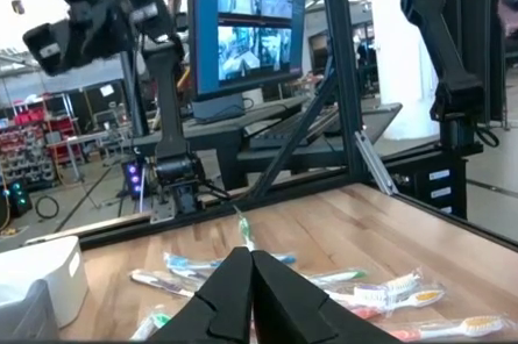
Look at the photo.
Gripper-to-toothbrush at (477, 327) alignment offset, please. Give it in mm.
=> right by 210 millimeters, down by 154 millimeters
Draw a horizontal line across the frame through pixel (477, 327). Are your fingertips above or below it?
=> above
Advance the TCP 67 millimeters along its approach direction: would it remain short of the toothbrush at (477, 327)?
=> yes
